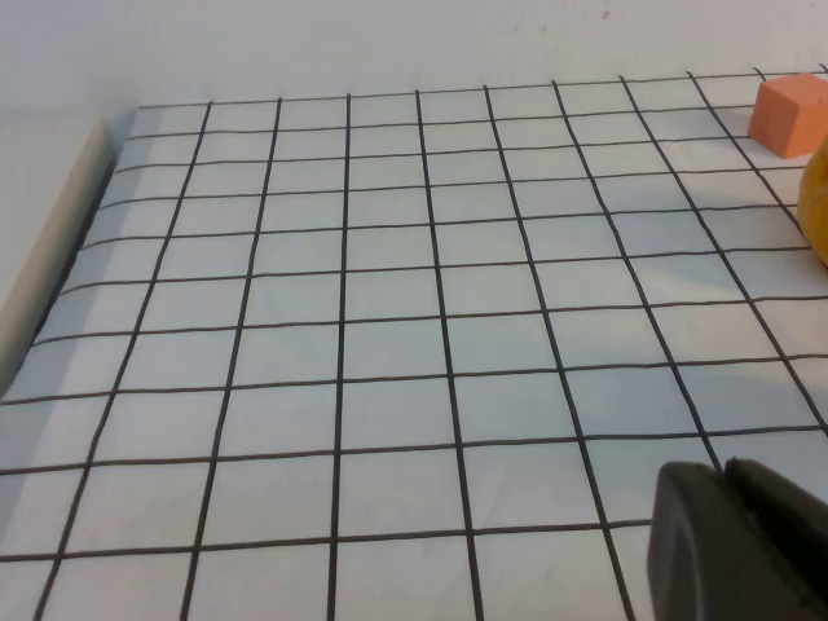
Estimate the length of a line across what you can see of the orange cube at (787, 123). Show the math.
Actual size ≈ 5.2 cm
Edges: (787, 76), (787, 157)
Size in pixels = 157 − 76 = 81 px
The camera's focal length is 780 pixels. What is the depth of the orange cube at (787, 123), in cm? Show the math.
Distance from the camera = focal length × actual size / size in pixels = 780 × 5.2 / 81 = 50.1 cm
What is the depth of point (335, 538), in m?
0.300
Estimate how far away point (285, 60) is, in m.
0.574
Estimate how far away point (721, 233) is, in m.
0.442
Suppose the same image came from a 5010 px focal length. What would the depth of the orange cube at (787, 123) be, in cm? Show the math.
Distance from the camera = focal length × actual size / size in pixels = 5010 × 5.2 / 81 = 321.6 cm
